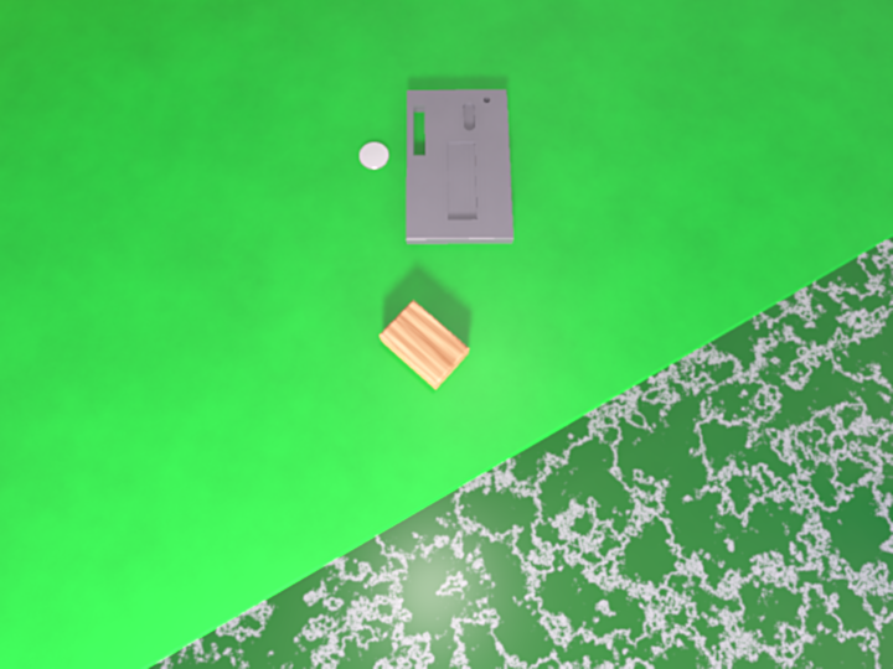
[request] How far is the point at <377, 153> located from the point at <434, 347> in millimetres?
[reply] 178
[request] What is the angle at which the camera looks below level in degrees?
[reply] 76
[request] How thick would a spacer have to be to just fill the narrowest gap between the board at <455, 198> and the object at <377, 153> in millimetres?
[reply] 15
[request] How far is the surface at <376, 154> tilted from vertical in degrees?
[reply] 90
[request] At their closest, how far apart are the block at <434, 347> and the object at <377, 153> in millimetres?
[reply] 124
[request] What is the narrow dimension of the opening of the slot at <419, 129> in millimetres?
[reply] 10
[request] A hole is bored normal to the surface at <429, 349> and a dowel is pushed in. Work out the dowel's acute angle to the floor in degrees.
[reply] 90
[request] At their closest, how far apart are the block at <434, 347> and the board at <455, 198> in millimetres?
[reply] 53
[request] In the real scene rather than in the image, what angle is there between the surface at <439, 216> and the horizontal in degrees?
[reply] 0
